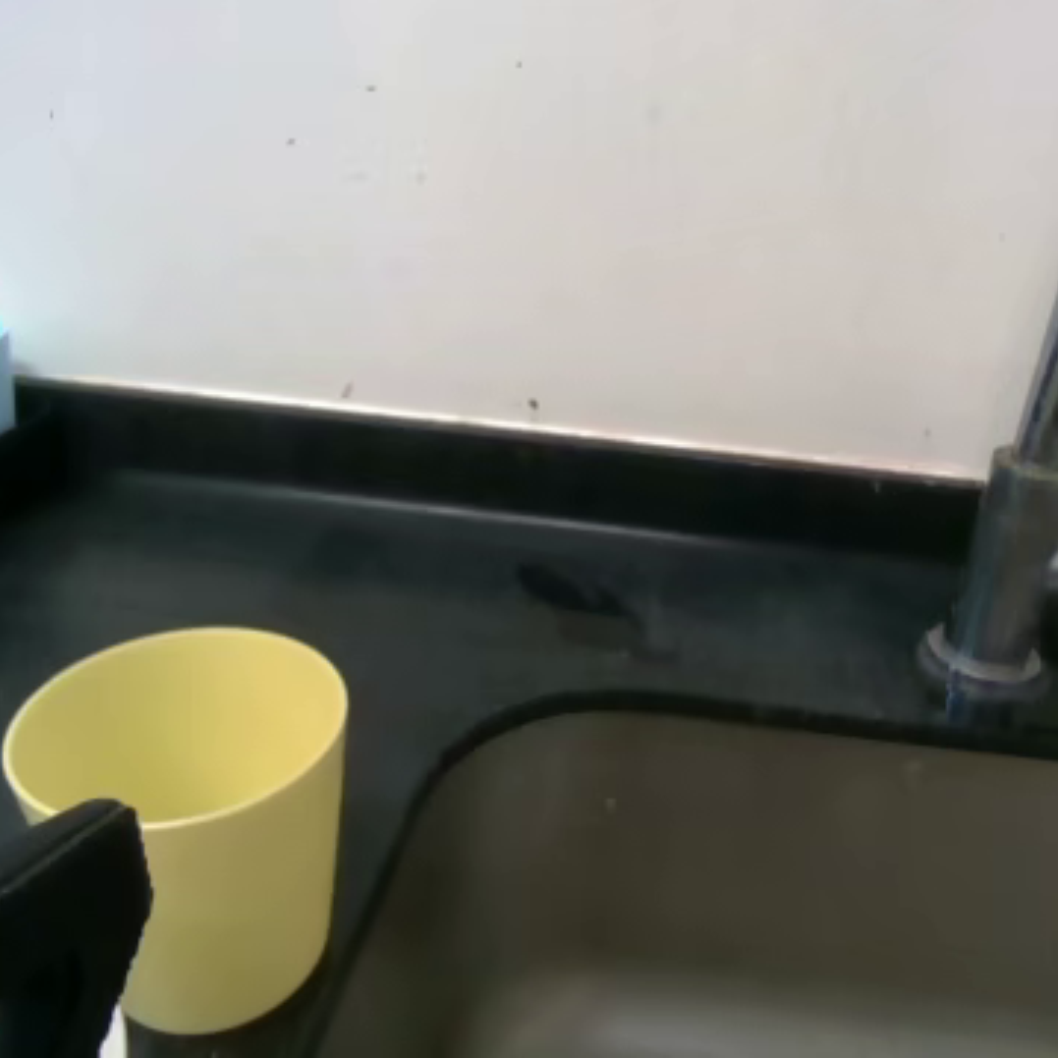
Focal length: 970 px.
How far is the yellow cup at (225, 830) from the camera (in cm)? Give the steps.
Actual size ≈ 9.8 cm
Opposite edges: (130, 643), (302, 982)
Size in pixels = √((302 - 130)² + (982 - 643)²) = 380 px
Distance = focal length × actual size / size in pixels = 970 × 9.8 / 380 = 25.0 cm
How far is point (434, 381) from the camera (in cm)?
51.4
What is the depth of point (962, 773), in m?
0.397
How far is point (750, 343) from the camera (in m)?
0.493
